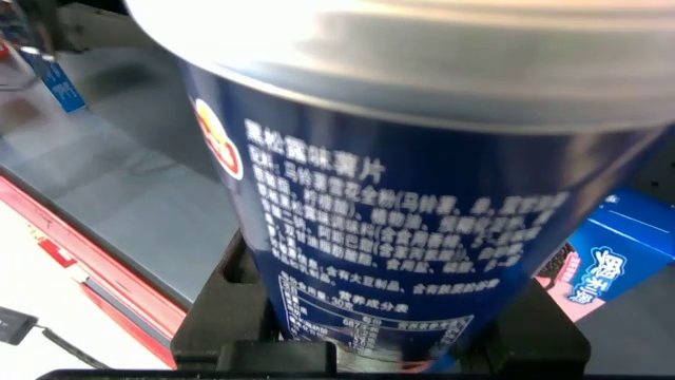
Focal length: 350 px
The range from the camera to the surface at (91, 240) is 36.3 centimeters.
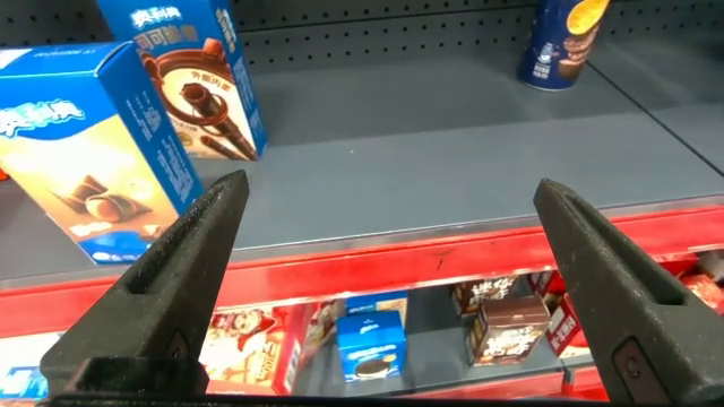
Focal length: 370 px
The range from the camera to the surface at (93, 52) is 18.4 centimeters.
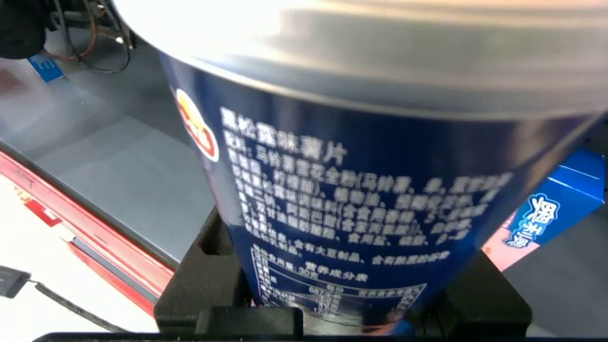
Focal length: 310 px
The range from the camera to the surface at (135, 160) is 37.9 centimeters.
